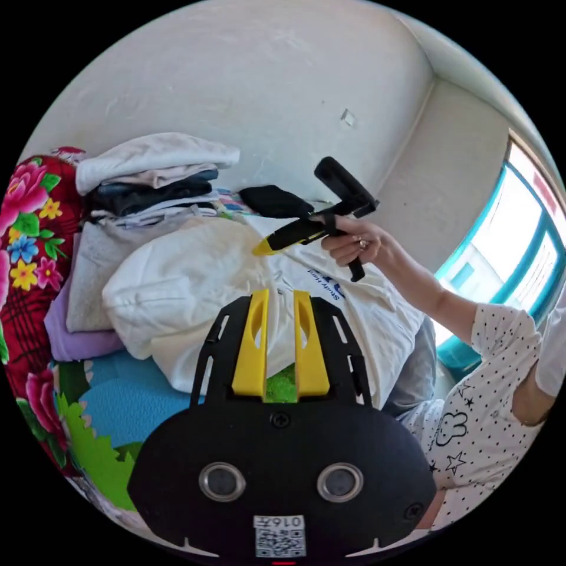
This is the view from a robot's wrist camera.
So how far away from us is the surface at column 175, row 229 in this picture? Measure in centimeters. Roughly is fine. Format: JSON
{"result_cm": 31}
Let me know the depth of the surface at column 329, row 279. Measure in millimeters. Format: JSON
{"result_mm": 476}
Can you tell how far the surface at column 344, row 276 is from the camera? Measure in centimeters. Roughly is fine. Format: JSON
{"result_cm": 49}
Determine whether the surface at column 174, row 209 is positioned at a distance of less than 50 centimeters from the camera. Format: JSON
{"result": true}
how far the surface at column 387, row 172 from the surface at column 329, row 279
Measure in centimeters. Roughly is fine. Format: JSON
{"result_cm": 188}
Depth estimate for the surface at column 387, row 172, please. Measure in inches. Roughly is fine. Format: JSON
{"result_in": 55}
